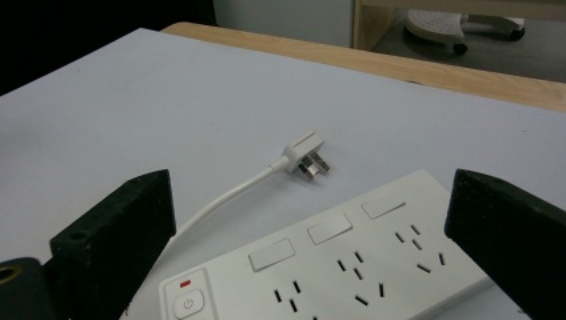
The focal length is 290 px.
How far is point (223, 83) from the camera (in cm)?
40.9
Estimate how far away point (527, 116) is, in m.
0.289
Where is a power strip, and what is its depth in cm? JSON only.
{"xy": [366, 263], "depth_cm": 18.2}
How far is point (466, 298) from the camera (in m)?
0.178
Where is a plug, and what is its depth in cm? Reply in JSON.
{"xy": [301, 150], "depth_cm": 24.9}
